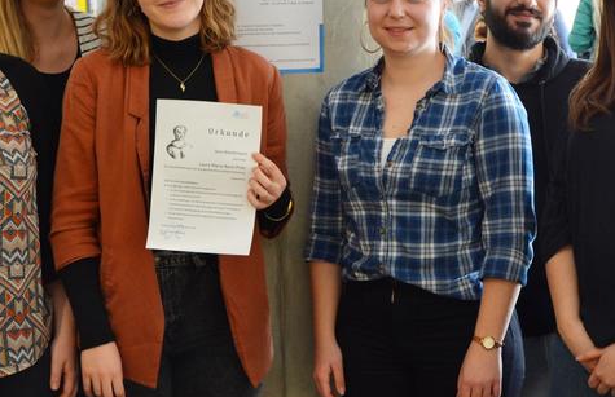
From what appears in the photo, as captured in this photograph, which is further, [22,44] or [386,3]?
[22,44]

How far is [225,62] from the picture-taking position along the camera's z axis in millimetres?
2449

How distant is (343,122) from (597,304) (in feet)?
2.36

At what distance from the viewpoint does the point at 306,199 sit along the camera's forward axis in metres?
2.97

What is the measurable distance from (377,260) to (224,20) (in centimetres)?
65

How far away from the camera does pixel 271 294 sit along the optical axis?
3016 millimetres

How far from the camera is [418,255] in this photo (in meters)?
2.43

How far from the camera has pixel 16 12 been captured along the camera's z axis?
3047 millimetres

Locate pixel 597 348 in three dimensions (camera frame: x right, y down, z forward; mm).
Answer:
(606, 314, 2274)

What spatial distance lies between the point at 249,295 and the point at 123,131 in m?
0.47

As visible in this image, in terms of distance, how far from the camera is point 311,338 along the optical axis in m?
3.05

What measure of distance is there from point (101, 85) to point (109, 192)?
0.78 feet

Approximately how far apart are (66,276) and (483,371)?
0.94 meters

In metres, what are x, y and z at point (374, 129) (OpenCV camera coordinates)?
(0.16, -0.16, 2.51)

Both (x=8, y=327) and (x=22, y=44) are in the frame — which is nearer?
(x=8, y=327)

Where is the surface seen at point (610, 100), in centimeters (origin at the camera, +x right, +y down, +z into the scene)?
(63, -20, 224)

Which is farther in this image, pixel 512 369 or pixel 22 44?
pixel 22 44

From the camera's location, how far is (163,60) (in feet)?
8.03

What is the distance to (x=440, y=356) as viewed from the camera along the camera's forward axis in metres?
2.46

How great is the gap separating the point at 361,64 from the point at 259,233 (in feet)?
2.32

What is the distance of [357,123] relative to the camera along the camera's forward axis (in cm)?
254
